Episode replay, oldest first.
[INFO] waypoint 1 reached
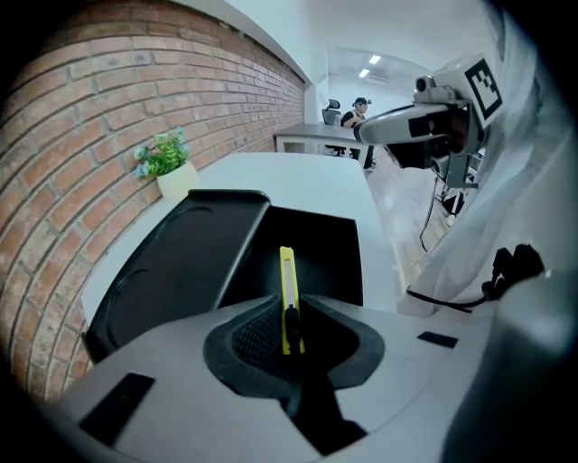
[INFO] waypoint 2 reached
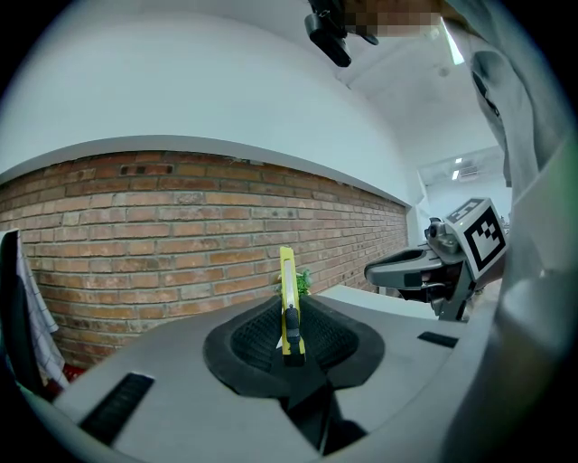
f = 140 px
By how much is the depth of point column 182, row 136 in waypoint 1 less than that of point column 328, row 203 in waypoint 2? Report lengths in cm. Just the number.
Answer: 49.9
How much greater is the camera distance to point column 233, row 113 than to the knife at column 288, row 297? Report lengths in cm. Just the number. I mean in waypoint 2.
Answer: 32.4
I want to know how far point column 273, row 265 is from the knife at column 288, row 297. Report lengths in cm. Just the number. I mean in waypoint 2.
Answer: 54.4
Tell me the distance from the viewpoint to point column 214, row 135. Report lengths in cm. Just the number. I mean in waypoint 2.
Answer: 39.7
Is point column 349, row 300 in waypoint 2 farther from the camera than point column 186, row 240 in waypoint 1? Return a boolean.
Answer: True
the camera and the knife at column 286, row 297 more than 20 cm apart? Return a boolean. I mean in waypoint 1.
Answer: False
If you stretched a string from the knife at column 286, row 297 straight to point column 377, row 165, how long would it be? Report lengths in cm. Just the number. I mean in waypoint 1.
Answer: 382.0
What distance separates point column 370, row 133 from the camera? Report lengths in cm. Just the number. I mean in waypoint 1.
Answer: 11.0
